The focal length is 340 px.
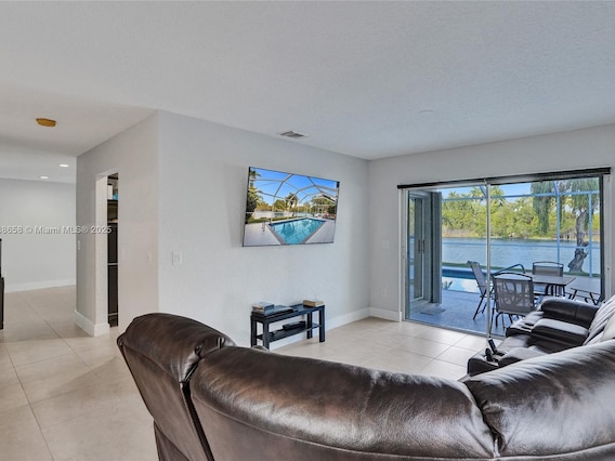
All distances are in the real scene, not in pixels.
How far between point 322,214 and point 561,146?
112 inches

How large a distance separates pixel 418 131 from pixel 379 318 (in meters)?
2.92

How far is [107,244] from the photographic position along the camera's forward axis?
470cm

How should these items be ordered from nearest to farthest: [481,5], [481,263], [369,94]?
[481,5]
[369,94]
[481,263]

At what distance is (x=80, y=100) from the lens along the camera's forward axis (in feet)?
9.47

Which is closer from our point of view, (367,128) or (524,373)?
(524,373)

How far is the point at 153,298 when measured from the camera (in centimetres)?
324

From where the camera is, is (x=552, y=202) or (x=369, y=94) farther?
(x=552, y=202)

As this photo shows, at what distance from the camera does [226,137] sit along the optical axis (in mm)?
3644

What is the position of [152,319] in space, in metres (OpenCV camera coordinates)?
(-0.57, 0.33, 1.28)

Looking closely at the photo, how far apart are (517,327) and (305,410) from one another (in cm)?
285

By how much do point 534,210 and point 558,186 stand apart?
0.36 m

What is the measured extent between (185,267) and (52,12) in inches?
85.1

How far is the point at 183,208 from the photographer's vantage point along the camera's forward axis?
10.9ft

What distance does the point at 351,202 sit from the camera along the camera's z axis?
5182 millimetres

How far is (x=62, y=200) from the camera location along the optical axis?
814cm

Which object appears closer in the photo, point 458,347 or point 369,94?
point 369,94

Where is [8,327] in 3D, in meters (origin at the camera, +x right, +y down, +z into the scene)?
(-4.15, 1.35, 4.90)

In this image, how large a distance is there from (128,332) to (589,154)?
443 cm

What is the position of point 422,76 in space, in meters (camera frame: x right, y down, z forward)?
(0.81, -1.08, 2.37)

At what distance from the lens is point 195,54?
2110mm

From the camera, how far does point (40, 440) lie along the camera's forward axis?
228 centimetres

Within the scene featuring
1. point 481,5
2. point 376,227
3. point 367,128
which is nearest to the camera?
point 481,5
